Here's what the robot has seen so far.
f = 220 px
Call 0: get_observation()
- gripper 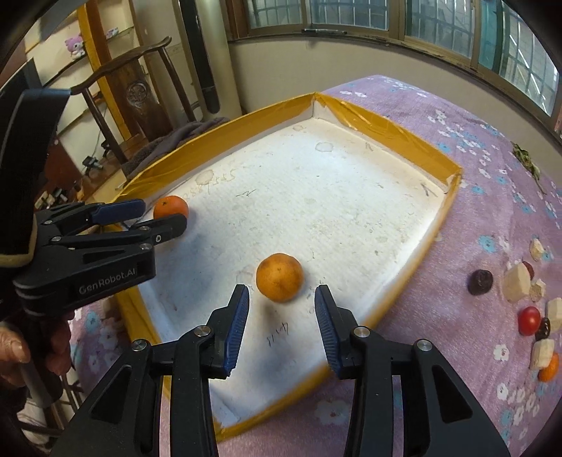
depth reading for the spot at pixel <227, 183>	21.8 cm
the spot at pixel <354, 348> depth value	7.1 cm
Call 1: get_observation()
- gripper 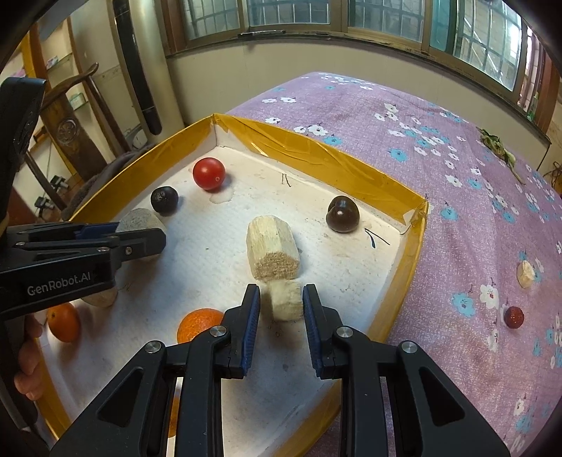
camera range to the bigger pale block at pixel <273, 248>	12.0 cm
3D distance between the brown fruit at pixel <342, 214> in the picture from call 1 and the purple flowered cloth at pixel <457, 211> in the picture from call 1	14.2 cm
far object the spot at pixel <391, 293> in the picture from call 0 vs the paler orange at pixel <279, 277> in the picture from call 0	the paler orange at pixel <279, 277> in the picture from call 0
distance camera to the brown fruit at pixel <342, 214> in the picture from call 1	14.9 cm
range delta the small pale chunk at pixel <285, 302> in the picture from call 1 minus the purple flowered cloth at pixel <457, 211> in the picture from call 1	-6.1 cm
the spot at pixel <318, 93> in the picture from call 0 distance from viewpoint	25.6 cm
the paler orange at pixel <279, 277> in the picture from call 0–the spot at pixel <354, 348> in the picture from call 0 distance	6.9 cm
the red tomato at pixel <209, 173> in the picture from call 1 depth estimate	17.2 cm
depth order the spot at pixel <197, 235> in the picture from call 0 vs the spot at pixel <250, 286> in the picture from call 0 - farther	the spot at pixel <197, 235> in the picture from call 0
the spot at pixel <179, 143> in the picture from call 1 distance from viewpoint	19.0 cm
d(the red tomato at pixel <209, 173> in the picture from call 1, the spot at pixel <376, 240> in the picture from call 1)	14.7 cm
